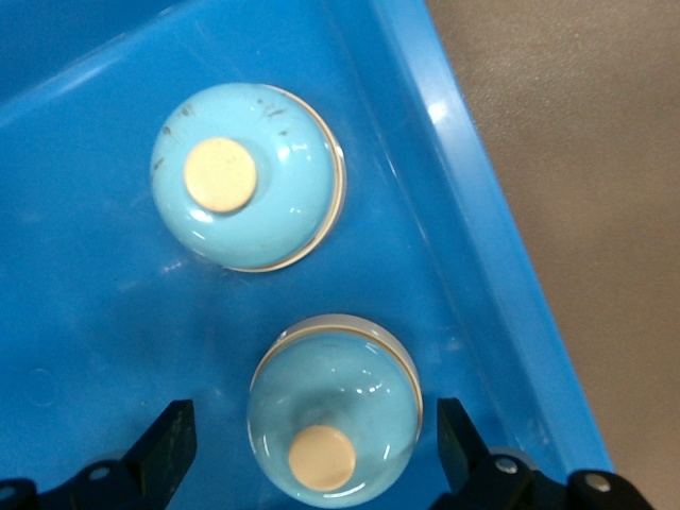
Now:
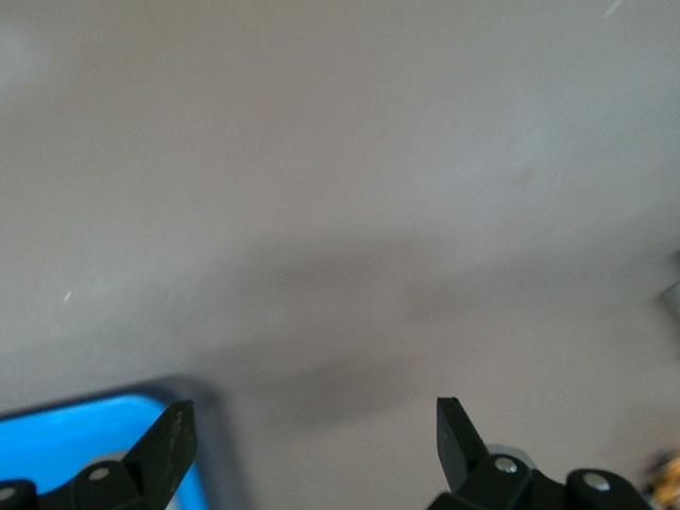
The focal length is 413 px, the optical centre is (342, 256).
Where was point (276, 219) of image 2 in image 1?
out of view
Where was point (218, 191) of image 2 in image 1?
out of view
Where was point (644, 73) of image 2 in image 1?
out of view
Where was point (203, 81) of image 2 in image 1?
out of view
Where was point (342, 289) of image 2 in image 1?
out of view
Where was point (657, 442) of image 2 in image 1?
out of view
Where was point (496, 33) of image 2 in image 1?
out of view
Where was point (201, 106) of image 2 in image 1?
out of view
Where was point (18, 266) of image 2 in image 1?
out of view
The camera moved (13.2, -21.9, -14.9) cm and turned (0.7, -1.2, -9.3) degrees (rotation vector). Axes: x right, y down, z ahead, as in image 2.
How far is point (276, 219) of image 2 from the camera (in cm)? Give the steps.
Match in image 1: out of view, so can't triangulate
Depth by eye ≈ 27.5 cm
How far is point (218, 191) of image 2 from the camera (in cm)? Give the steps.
Match in image 1: out of view, so can't triangulate
Depth by eye ≈ 27.9 cm
